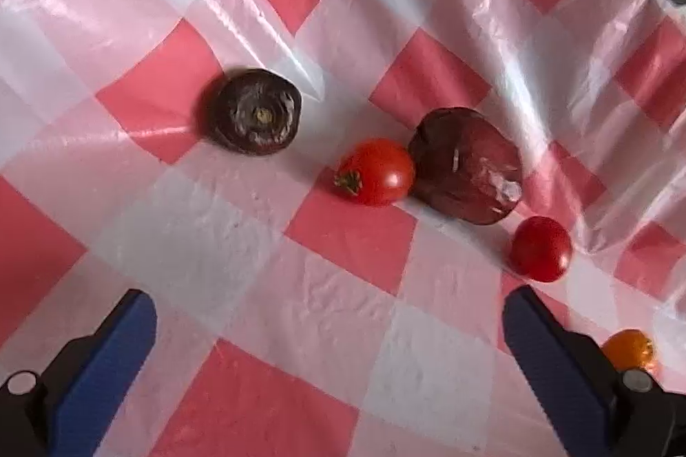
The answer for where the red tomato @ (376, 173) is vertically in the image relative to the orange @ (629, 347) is up.
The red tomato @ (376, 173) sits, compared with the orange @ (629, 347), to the left in the photo.
